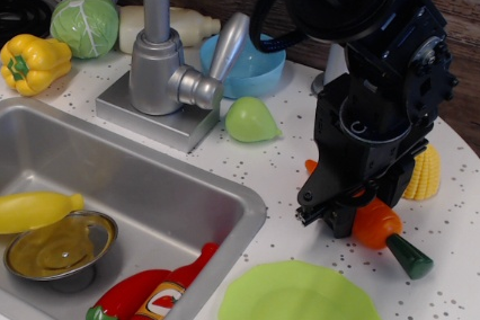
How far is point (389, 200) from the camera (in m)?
0.47
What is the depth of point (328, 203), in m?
0.43
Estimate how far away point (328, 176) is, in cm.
42.4
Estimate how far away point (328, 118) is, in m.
0.41
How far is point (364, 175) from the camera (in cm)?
41.4
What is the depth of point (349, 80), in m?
0.41
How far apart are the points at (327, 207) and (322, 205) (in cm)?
0.5
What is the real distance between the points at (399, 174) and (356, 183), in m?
0.04
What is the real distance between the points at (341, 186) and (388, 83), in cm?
8.1
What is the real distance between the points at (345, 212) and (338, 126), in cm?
5.9
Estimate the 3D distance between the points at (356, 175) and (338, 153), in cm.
1.7
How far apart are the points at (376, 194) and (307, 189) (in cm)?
8.8
